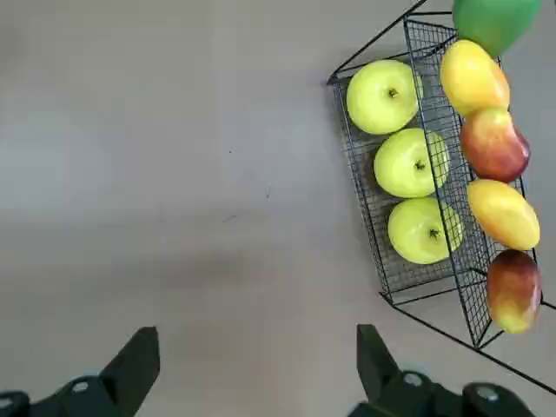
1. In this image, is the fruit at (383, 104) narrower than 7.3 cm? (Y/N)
N.
